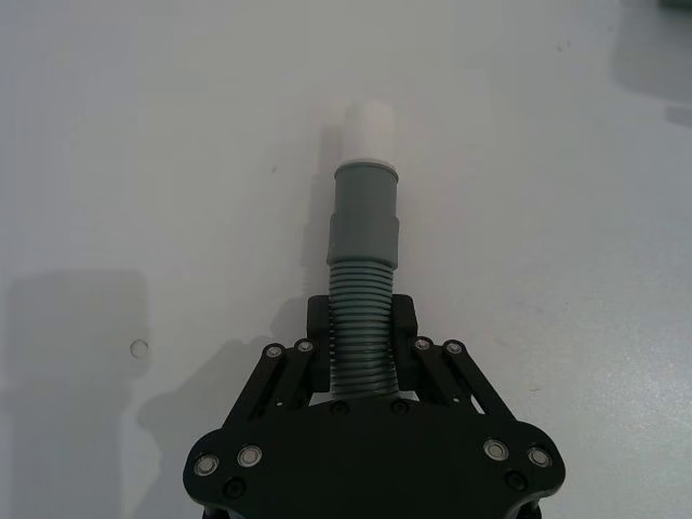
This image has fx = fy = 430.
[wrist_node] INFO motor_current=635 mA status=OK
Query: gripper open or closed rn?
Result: Closed around a part
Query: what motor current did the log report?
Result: The log reported a motor current of 635 mA.
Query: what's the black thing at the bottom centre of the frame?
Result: It's the black body of the robot's gripper, with its linkages and fingers.
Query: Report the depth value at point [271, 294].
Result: Its depth is about 17.2 centimetres.
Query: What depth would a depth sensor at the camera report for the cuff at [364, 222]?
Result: About 15.5 centimetres from the camera.
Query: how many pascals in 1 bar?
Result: 1 bar is 100,000 pascals.
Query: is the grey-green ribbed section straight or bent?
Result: It's straight.
